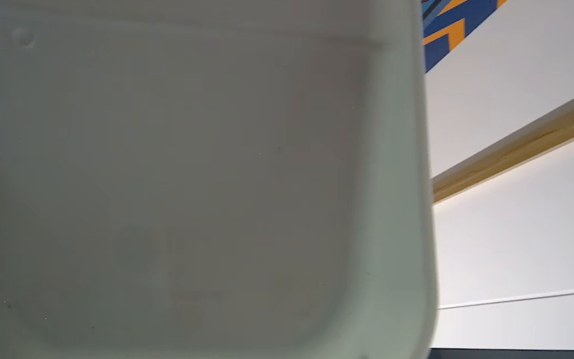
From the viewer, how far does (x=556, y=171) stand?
48.16 inches

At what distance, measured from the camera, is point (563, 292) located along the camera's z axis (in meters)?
1.232

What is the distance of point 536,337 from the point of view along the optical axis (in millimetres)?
1315

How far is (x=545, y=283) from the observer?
1277 millimetres

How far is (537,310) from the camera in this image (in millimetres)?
1306

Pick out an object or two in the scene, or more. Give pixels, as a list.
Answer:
- dustpan (176, 187)
